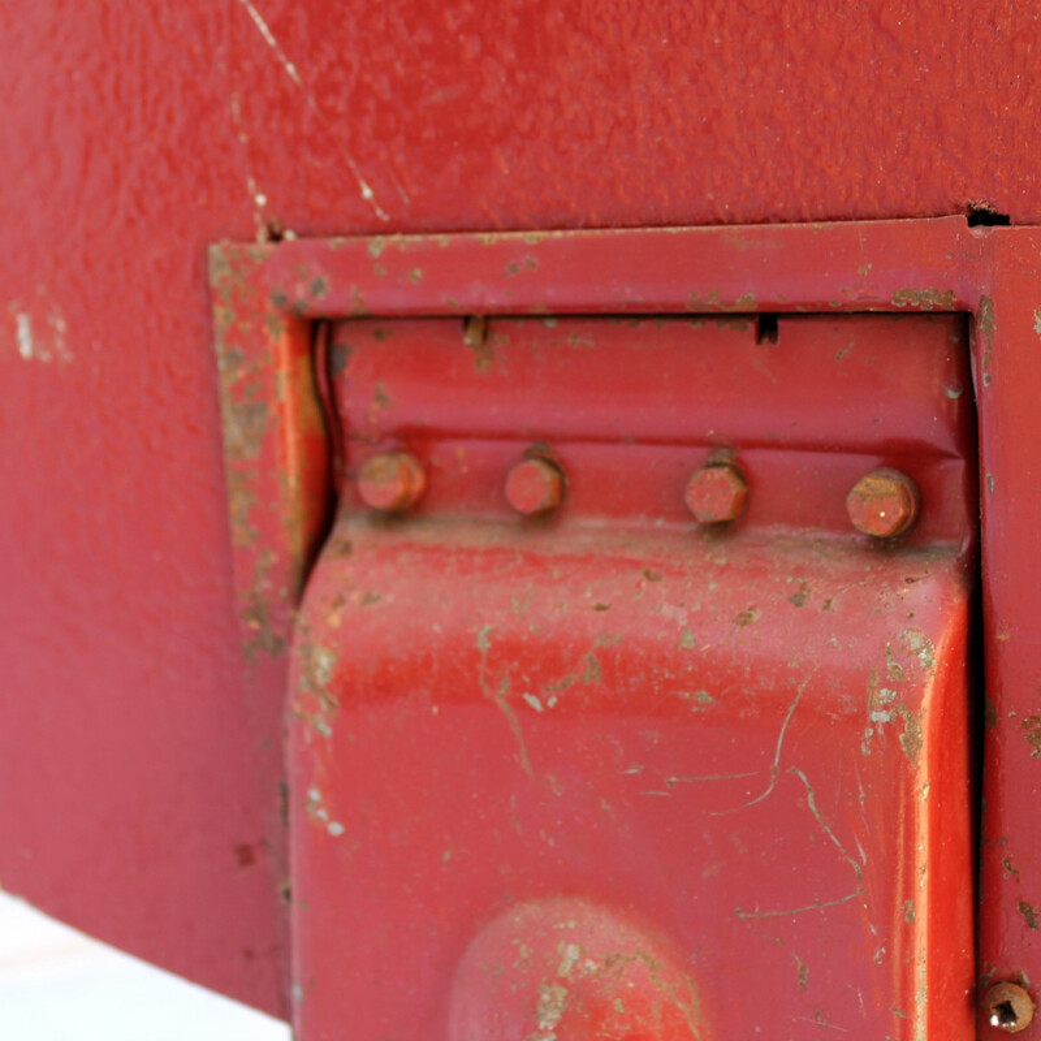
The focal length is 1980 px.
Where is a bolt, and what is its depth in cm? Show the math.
Location: (882, 502)
Edges: (850, 519), (916, 488)
Span in pixels = sqrt((916 - 850)^2 + (519 - 488)^2) = 73 px
True span: about 1.1 cm
Distance from the camera = focal length * true span / span in pixels = 1980 * 1.1 / 73 = 29.8 cm
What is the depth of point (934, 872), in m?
0.30
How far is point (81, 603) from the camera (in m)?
0.38
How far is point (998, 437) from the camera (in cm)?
29.9
